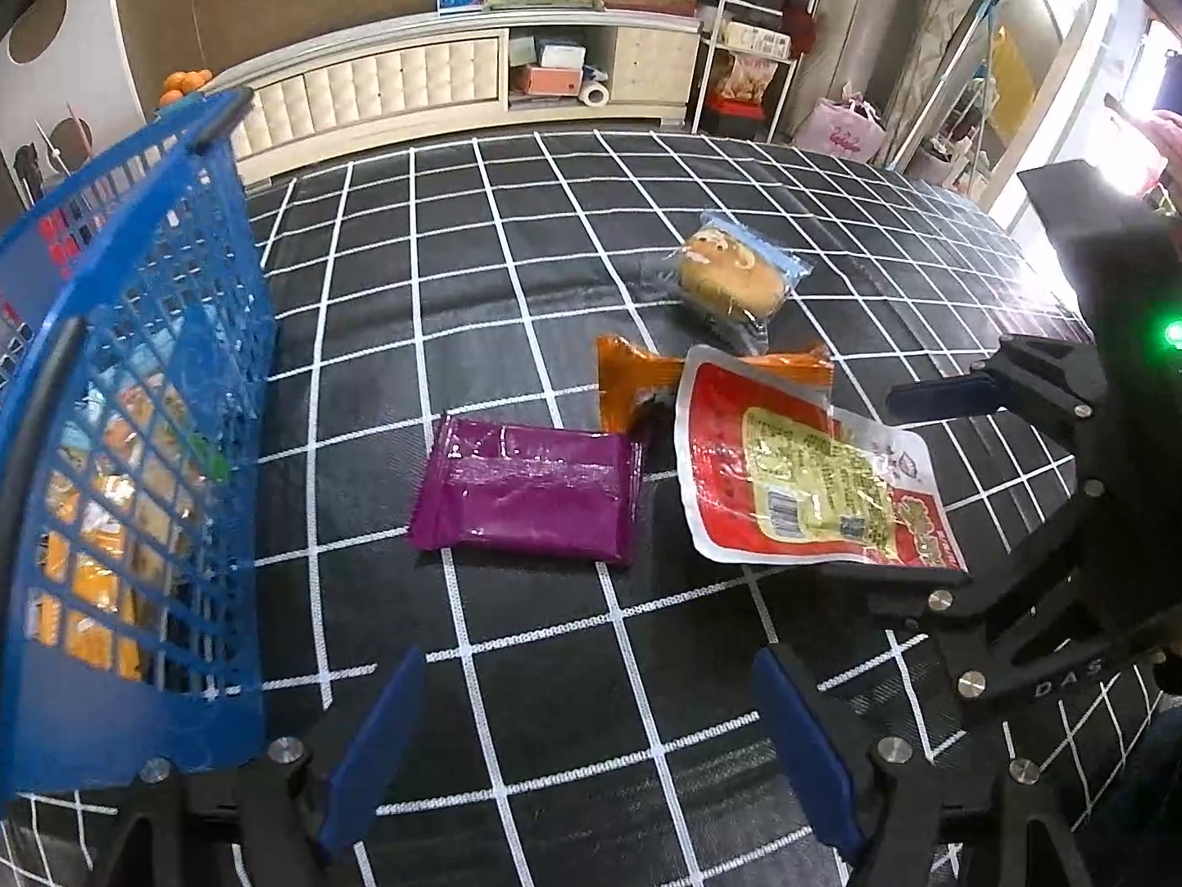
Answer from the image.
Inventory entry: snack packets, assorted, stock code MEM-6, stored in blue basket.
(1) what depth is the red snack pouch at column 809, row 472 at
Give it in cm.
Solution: 17.5 cm
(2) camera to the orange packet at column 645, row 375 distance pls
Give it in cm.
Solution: 17.5 cm
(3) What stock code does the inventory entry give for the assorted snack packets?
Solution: The stock code given is MEM-6.
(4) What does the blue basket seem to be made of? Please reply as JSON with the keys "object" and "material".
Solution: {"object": "blue basket", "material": "plastic"}
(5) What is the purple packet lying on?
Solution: It is lying on a black surface with a white grid pattern.
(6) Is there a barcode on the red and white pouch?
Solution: Yes, there is.
